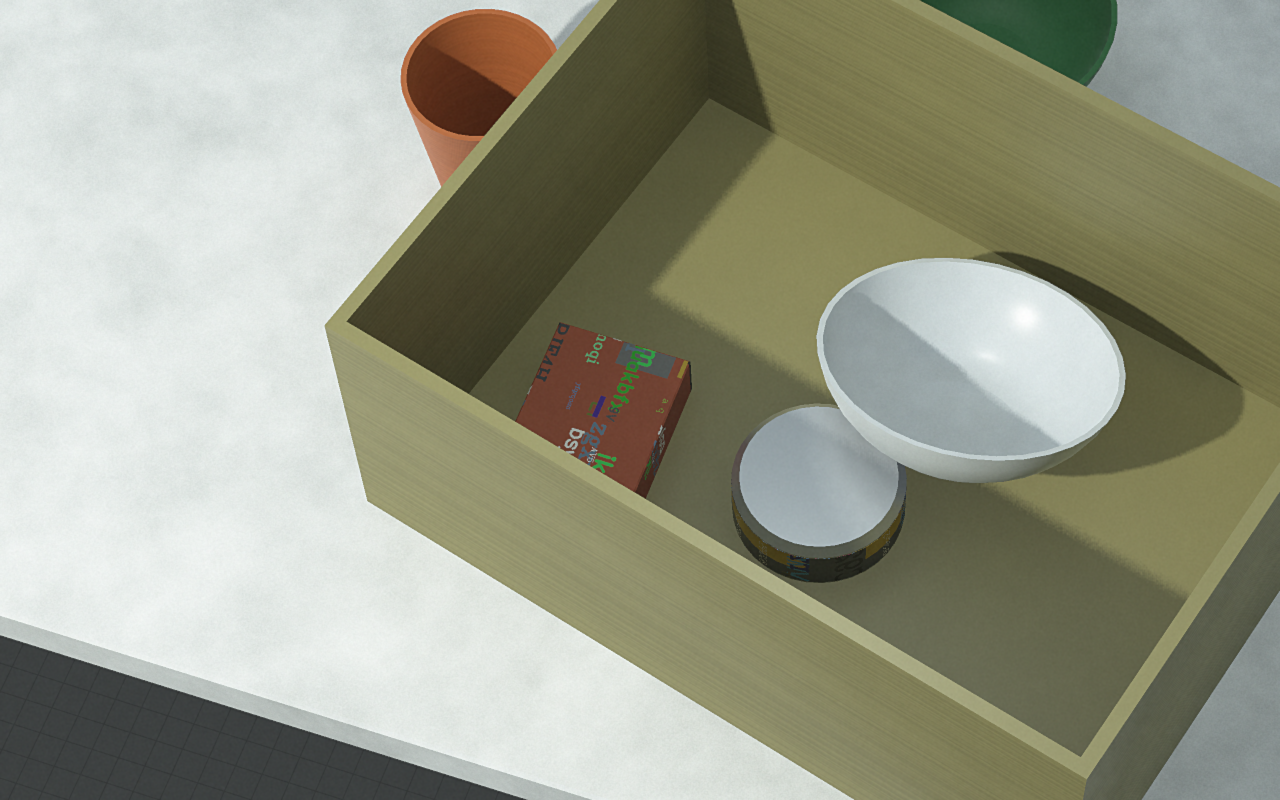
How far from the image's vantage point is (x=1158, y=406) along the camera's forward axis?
5.374 feet

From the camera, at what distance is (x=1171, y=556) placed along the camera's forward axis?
159.6 centimetres

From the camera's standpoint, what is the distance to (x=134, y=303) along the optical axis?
5.568ft

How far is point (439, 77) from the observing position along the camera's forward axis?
5.517ft

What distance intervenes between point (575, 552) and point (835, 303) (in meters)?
0.192

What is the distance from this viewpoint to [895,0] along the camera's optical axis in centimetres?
156.2

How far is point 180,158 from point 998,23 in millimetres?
442

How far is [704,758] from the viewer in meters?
1.557

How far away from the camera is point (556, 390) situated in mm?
1624

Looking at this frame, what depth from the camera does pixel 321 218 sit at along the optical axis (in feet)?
5.637

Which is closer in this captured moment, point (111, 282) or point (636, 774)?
point (636, 774)

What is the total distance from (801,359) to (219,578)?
312 mm

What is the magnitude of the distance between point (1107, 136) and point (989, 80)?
65 mm

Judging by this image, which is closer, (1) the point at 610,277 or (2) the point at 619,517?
(2) the point at 619,517

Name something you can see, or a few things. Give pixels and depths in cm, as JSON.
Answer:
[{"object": "bowl", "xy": [969, 368], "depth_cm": 163.7}]

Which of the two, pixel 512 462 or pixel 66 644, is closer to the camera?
pixel 512 462

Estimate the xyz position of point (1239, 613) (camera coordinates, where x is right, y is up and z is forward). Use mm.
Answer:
(275, -98, 1506)

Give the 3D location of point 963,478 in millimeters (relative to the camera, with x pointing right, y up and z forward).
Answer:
(152, -37, 1545)
